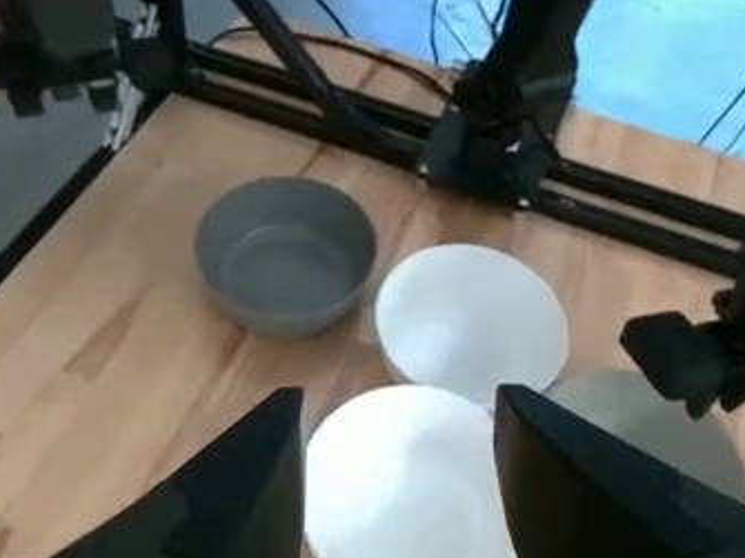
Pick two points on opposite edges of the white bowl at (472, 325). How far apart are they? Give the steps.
True span ~ 16.2 cm
Edges: (378, 295), (566, 351)
Span in the image = sqrt((566 - 378)**2 + (351 - 295)**2) = 196 px
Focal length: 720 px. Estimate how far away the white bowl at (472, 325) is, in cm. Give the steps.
Depth = focal length * true span / span in the image = 720 * 16.2 / 196 = 59.5 cm
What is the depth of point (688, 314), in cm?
69.5
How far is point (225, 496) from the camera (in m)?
0.070
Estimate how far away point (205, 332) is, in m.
0.643
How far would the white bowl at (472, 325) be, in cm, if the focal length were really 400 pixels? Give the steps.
Depth = focal length * true span / span in the image = 400 * 16.2 / 196 = 33.1 cm
